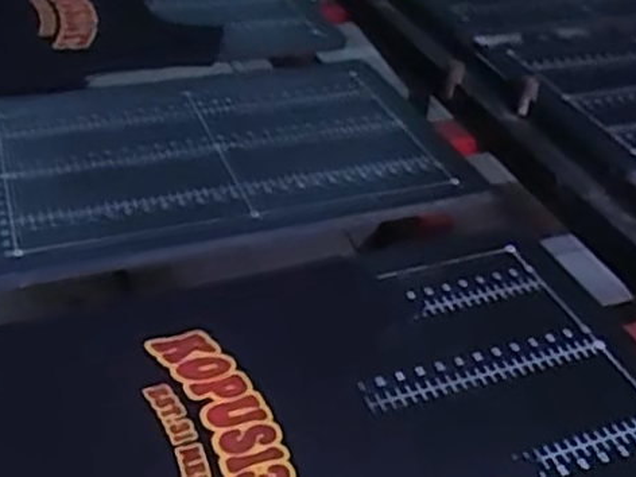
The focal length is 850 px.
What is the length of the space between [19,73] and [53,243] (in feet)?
1.43

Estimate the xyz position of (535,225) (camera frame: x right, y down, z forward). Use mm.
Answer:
(309, -18, 1205)

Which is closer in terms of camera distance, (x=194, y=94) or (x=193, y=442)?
(x=193, y=442)

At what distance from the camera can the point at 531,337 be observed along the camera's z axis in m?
0.81

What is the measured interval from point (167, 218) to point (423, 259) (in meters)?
0.28

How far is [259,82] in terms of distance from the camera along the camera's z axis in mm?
1167

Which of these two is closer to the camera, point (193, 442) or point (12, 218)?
point (193, 442)

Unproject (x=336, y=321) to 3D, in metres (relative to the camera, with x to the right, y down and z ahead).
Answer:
(0.018, 0.083, 0.849)

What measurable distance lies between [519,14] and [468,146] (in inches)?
18.63

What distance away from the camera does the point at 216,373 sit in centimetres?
75.4

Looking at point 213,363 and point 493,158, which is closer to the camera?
point 213,363

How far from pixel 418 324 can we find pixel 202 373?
217 mm

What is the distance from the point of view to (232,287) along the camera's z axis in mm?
869

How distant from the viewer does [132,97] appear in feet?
3.64

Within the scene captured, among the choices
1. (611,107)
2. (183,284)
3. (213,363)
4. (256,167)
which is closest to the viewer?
(213,363)

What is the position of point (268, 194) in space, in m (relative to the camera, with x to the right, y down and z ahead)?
(-0.056, -0.050, 0.970)

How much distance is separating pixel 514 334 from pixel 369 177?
278mm

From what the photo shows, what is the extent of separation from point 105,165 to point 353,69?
40.4 centimetres

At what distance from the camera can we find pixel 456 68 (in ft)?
3.73

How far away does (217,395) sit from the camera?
2.404 ft

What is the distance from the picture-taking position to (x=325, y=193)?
975mm

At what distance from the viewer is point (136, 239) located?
0.90 m

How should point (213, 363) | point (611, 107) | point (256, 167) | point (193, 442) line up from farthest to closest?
point (611, 107) → point (256, 167) → point (213, 363) → point (193, 442)
